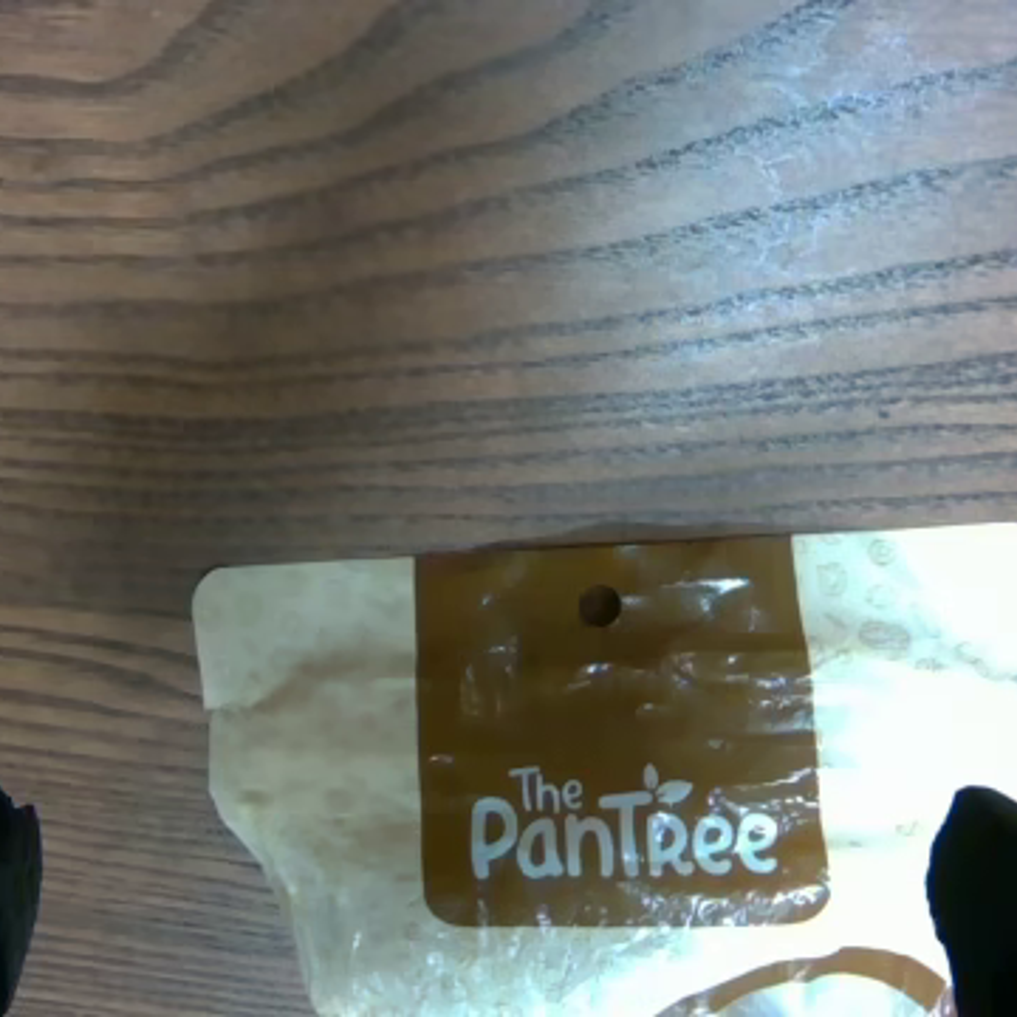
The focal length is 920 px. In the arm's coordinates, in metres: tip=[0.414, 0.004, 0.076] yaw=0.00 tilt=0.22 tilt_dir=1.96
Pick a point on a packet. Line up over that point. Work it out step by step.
Packet: at (597, 761)
Where the gripper would land: (486, 589)
Gap right in the image: about 0.021 m
Gap up in the image: about -0.026 m
Image right, in the arm's axes = (cos(yaw), sin(yaw)) = (cos(0.00), sin(0.00)) = (1.000, 0.000)
Image up, in the arm's axes = (-sin(yaw), cos(yaw)) = (0.000, 1.000)
Move = gap right * image right + gap up * image up = 0.021 * (1.000, 0.000) + (-0.026) * (0.000, 1.000) = (0.021, -0.026) m
Target = tip + move = (0.414, 0.004) + (0.021, -0.026) = (0.435, -0.022) m
Distance to move = sqrt(0.021^2 + (-0.026)^2) = 0.033 m
Lined up before the move (within 0.02 m)? 0.033 >= 0.02, so no
